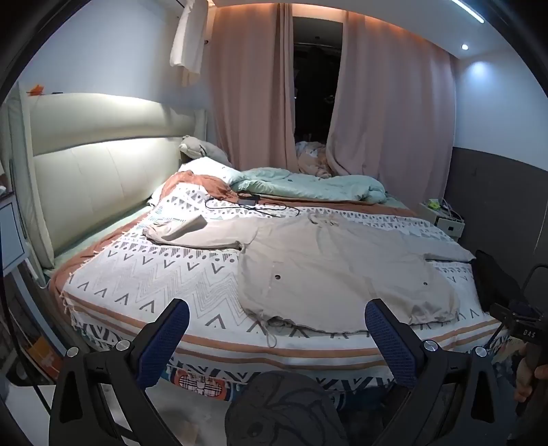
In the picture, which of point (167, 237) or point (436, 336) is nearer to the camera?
point (436, 336)

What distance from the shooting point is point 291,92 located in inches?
59.51

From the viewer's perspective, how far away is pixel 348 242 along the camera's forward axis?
78.2cm

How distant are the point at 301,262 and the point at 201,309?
0.321 meters

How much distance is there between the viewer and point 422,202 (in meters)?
1.755

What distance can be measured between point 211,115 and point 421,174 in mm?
2132

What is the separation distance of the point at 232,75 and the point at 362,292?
201.8cm

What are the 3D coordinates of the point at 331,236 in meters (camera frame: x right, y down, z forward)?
(0.227, -0.007, 0.815)

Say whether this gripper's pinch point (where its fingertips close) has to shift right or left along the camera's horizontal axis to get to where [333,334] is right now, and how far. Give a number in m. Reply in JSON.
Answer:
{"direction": "right", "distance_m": 0.116}

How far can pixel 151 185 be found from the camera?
3.518ft

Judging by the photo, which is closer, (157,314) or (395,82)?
(157,314)

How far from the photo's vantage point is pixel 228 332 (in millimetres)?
355

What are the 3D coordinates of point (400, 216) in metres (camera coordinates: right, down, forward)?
(0.764, -0.129, 1.112)

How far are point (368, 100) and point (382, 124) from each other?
25.5cm

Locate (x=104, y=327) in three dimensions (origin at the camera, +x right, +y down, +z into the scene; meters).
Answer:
(-0.416, 0.219, 0.356)

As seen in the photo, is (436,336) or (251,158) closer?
(436,336)

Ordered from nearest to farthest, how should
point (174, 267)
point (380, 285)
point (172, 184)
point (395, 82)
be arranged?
1. point (380, 285)
2. point (174, 267)
3. point (172, 184)
4. point (395, 82)

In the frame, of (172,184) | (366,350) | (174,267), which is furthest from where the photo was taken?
(172,184)

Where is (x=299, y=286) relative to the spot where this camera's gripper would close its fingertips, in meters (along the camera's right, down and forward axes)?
(0.062, 0.082, 0.370)

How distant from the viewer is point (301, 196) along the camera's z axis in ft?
4.416

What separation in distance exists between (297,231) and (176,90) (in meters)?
1.600

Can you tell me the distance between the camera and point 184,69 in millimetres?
1275

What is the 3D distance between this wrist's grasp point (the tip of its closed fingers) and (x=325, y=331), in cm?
29.6

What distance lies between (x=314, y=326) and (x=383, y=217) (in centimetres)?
93.9

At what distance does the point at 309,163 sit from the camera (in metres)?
1.757

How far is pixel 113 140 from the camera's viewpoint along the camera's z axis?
749 mm

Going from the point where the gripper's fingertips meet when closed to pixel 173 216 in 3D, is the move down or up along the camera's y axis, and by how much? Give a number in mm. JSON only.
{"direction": "up", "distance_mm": 133}
